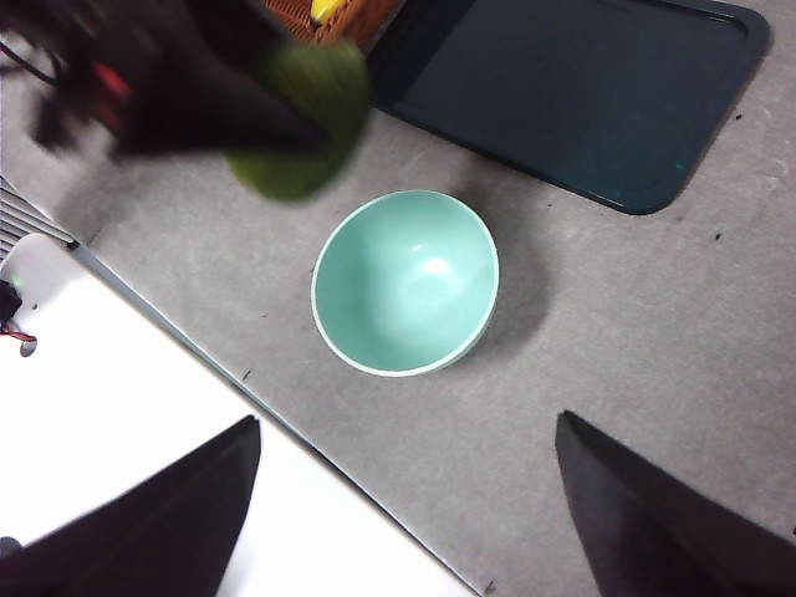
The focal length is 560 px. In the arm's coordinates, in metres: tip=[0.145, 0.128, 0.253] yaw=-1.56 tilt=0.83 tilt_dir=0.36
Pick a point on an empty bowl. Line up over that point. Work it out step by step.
Empty bowl: pixel (407, 284)
Going straight down, the gripper lands at: (547, 496)
Offset right in the picture ≈ -0.083 m
Offset up in the picture ≈ 0.142 m
Picture right, in the arm's axes = (cos(yaw), sin(yaw)) = (cos(-1.56), sin(-1.56)) = (0.011, -1.000)
Picture up, in the arm's axes = (-sin(yaw), cos(yaw)) = (1.000, 0.011)
Move = offset right * picture right + offset up * picture up = -0.083 * (0.011, -1.000) + 0.142 * (1.000, 0.011) = (0.141, 0.085) m
Goal = tip + move = (0.145, 0.128) + (0.141, 0.085) = (0.286, 0.213) m
Distance to move = sqrt(0.141^2 + 0.085^2) = 0.165 m
Lined up already (within 0.02 m)? 0.165 >= 0.02, so no
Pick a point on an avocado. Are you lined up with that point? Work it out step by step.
Avocado: pixel (336, 105)
Going straight down, the gripper lands at: (547, 496)
Offset right in the picture ≈ -0.048 m
Offset up in the picture ≈ 0.139 m
Picture right, in the arm's axes = (cos(yaw), sin(yaw)) = (cos(-1.56), sin(-1.56)) = (0.011, -1.000)
Picture up, in the arm's axes = (-sin(yaw), cos(yaw)) = (1.000, 0.011)
Move = offset right * picture right + offset up * picture up = -0.048 * (0.011, -1.000) + 0.139 * (1.000, 0.011) = (0.138, 0.050) m
Goal = tip + move = (0.145, 0.128) + (0.138, 0.050) = (0.283, 0.178) m
Distance to move = sqrt(0.138^2 + 0.050^2) = 0.147 m
Lined up (within 0.02 m)? 0.147 >= 0.02, so no
